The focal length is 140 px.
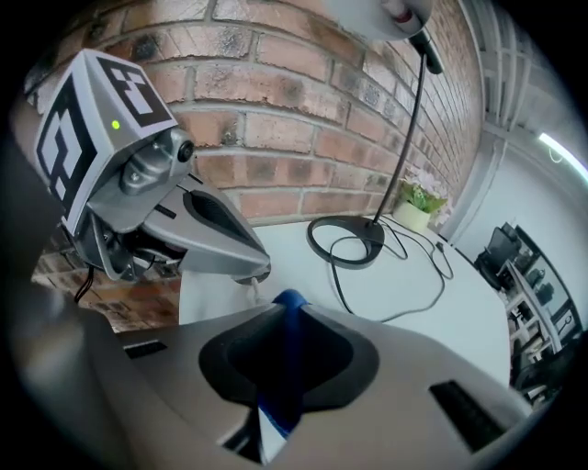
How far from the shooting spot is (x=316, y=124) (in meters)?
0.189

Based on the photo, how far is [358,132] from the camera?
0.223 meters

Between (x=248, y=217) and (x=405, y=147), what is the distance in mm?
334

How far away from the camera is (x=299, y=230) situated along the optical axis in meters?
0.273

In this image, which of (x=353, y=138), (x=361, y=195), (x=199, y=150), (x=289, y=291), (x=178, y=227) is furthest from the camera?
(x=361, y=195)

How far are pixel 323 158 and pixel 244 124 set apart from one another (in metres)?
0.147

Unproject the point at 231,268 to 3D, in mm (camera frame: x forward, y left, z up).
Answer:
(104, 48, -28)

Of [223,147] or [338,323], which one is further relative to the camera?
[223,147]

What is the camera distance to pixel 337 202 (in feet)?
1.050

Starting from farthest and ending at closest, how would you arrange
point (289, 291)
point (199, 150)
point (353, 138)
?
point (353, 138) > point (199, 150) > point (289, 291)

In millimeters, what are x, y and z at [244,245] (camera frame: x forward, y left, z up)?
(111, 39, -10)

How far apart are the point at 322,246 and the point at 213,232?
193 millimetres

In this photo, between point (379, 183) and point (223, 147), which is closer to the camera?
point (223, 147)

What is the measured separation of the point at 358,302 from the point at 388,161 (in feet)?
1.193

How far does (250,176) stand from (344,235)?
0.722 ft

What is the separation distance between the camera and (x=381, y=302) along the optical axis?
166 mm

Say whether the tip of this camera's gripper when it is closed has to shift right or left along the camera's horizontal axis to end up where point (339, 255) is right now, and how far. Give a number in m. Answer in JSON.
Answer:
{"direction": "right", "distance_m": 0.090}

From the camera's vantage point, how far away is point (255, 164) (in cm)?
19.4

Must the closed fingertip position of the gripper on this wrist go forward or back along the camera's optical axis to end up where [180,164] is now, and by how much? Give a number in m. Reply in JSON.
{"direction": "back", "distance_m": 0.025}

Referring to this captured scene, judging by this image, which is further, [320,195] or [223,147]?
[320,195]

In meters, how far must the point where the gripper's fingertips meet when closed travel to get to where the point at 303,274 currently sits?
0.088

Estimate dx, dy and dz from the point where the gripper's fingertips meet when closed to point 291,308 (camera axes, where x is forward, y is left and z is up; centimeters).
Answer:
(-0.2, -0.6, -0.8)

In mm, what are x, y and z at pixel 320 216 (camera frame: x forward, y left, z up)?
(322, -66, 42)

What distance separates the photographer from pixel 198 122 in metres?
0.126

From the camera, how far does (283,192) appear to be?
245mm

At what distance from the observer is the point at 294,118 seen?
17.2cm

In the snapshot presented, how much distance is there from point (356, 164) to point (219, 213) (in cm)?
29.1
